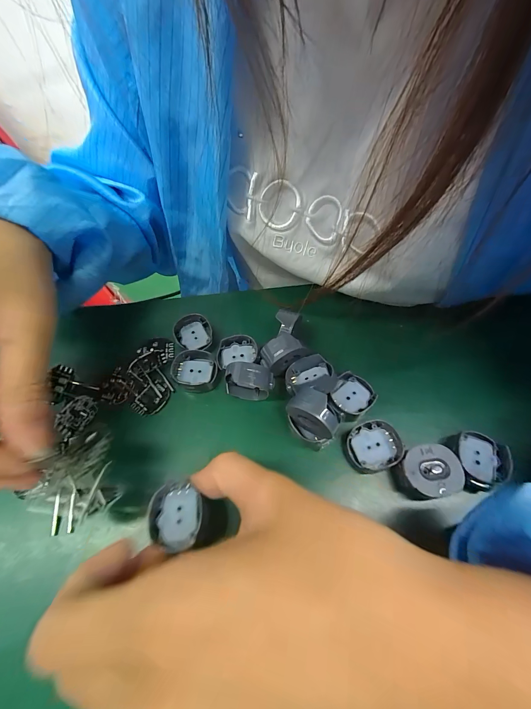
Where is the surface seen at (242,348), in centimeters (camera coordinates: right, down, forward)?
(-1.5, -0.4, 19.5)

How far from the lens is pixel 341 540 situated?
0.283 feet

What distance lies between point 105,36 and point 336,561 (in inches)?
11.05

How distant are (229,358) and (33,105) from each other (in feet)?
7.067

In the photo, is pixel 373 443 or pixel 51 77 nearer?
pixel 373 443

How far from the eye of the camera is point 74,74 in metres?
1.524

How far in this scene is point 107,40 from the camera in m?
0.170

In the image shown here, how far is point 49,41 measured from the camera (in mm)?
1417

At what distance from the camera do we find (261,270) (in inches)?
9.48

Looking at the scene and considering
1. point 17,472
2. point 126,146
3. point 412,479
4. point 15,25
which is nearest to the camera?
point 17,472

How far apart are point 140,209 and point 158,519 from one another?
0.223m

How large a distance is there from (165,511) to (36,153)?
2.119 metres

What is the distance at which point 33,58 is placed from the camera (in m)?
1.412

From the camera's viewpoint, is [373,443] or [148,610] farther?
[373,443]

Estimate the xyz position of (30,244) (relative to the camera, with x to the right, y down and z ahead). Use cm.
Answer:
(-11.3, -5.3, 14.0)

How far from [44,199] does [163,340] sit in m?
0.097

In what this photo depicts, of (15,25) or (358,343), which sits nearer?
(358,343)

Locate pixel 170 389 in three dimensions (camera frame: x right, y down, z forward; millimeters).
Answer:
(-61, 23, 188)

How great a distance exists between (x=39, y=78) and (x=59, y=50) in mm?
169

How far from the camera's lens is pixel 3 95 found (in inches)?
54.80

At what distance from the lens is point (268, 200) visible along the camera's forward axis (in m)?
0.185

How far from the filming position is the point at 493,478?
0.148 m

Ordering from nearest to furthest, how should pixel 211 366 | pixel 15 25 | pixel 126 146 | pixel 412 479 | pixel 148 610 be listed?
pixel 148 610 → pixel 412 479 → pixel 211 366 → pixel 126 146 → pixel 15 25
